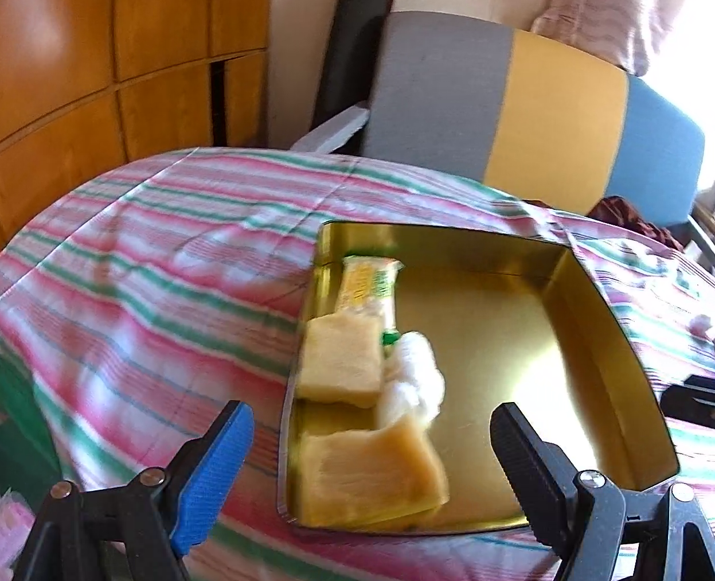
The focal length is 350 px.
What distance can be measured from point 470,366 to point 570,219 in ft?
1.53

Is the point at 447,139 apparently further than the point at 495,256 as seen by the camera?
Yes

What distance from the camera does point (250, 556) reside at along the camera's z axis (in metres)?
0.16

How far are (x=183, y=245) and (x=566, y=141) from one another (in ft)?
3.29

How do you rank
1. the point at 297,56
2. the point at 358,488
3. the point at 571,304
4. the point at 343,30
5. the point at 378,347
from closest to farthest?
the point at 358,488, the point at 378,347, the point at 571,304, the point at 343,30, the point at 297,56

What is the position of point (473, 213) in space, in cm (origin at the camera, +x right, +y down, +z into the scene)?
(16.9, -11.4, 48.6)

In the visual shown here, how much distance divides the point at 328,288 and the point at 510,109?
0.86 meters

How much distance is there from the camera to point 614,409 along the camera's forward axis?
24.4cm

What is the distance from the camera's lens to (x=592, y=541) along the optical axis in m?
0.04

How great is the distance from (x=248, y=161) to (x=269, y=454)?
499mm

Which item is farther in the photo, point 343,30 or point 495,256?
point 343,30

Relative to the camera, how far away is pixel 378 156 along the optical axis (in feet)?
3.38

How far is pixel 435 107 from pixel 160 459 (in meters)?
1.03

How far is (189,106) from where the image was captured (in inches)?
34.10

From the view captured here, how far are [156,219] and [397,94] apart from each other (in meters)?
0.79

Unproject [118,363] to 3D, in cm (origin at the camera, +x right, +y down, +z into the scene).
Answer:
(-20.8, 6.0, 24.9)

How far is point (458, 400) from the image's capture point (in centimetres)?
25.7

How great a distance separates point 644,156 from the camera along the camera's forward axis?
75.6 cm

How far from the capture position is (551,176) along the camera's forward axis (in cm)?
89.0

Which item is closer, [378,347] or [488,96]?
[378,347]

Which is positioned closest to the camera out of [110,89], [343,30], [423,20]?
[110,89]

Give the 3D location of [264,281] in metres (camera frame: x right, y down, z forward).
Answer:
(-0.094, -0.009, 0.347)

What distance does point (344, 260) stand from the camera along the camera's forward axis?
35.7 cm
